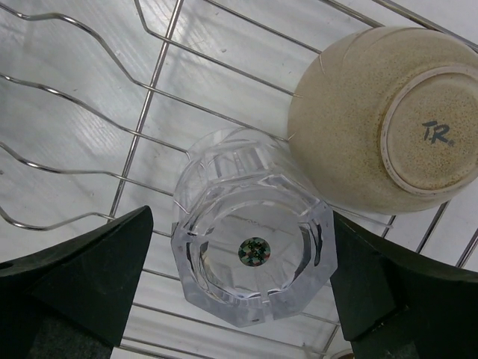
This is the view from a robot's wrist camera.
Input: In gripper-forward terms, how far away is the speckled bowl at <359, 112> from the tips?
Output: 3.0 cm
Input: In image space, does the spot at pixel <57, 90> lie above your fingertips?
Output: yes
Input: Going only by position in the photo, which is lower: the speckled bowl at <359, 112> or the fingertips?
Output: the fingertips
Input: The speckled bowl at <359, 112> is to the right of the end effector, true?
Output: yes
